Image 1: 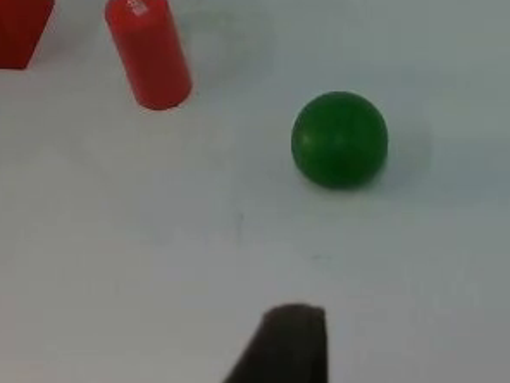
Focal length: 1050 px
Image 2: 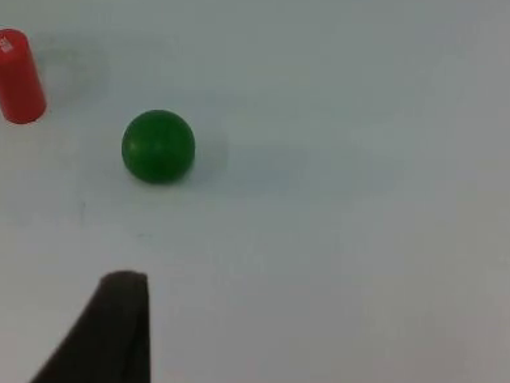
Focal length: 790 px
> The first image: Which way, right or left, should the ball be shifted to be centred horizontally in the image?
left
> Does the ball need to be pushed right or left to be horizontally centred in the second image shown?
right
